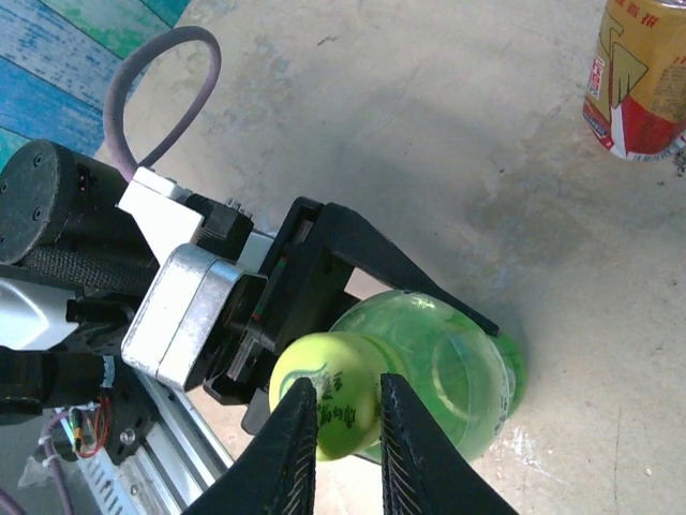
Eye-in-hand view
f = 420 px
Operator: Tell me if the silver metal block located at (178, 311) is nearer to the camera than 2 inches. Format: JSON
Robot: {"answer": false}
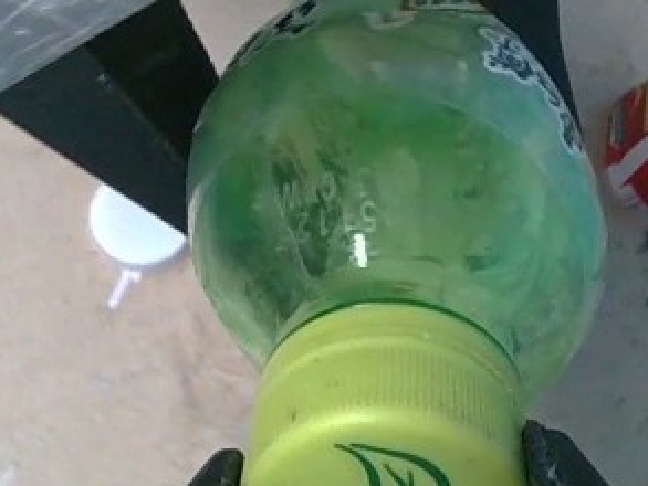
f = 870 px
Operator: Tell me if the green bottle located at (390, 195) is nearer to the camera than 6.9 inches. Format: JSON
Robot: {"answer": true}
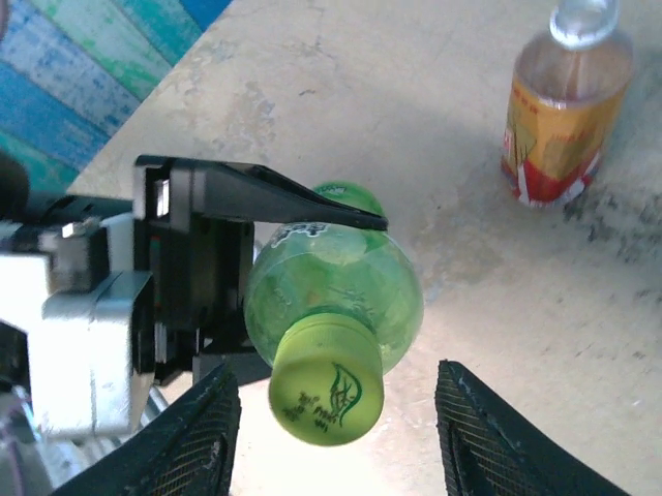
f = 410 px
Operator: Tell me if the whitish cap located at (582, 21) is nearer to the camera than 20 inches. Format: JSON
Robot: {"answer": true}
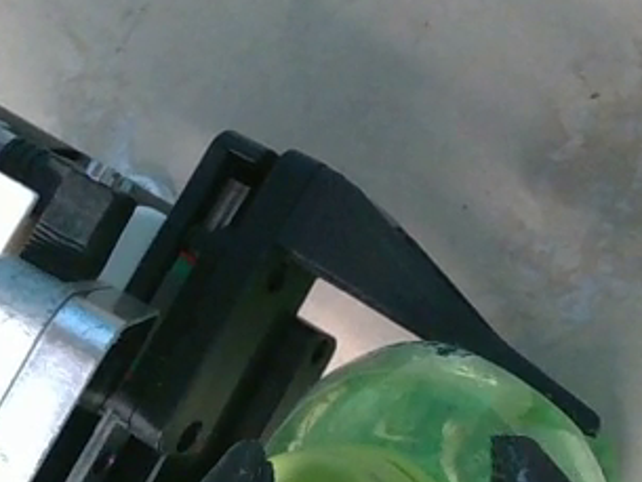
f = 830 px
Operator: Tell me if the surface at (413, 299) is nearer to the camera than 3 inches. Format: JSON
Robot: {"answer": false}
